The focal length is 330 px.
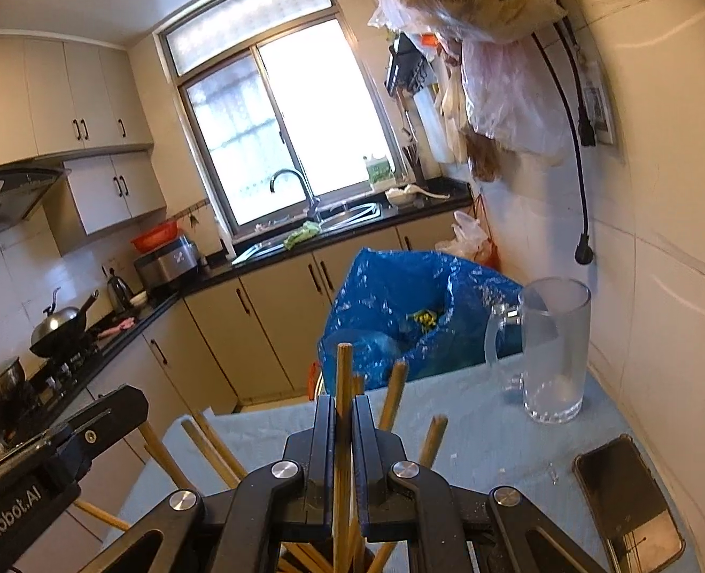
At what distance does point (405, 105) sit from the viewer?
1479 millimetres

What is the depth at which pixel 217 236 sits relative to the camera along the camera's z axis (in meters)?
1.944

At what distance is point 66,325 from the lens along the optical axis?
92.7cm

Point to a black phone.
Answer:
(627, 505)

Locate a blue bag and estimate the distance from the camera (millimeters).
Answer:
(413,313), 748 millimeters

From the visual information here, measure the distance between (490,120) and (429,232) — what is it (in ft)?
2.815

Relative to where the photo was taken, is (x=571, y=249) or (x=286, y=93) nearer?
(x=571, y=249)

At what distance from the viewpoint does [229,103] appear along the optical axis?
177.7cm

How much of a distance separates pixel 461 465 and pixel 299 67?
208.4 cm

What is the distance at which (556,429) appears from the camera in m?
0.296

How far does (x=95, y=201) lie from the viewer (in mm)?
1276

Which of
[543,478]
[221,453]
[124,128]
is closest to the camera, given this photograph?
[221,453]

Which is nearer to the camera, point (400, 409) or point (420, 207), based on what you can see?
point (400, 409)

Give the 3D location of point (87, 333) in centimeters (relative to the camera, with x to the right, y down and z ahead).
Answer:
(-116.5, 17.7, 108.8)

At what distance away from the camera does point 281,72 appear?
65.64 inches

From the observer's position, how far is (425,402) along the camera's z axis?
41.5cm

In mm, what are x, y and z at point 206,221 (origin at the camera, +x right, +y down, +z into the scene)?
(-915, -431, 1911)

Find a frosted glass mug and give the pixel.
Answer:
[555, 348]

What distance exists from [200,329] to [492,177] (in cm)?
149.2

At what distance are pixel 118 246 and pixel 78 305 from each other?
0.510 metres
